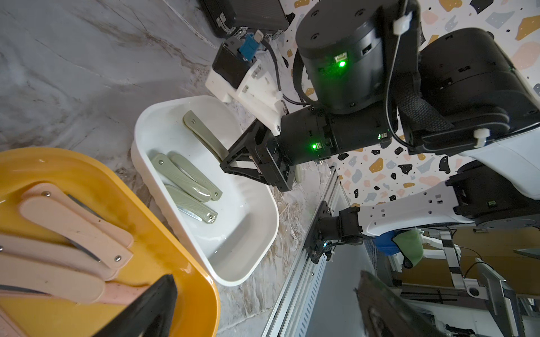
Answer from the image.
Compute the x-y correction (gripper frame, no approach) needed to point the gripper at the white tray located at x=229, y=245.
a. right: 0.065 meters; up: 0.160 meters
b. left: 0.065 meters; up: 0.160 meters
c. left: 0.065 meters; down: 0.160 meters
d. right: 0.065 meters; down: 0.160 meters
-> c
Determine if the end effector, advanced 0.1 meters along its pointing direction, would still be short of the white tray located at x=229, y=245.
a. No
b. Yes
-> b
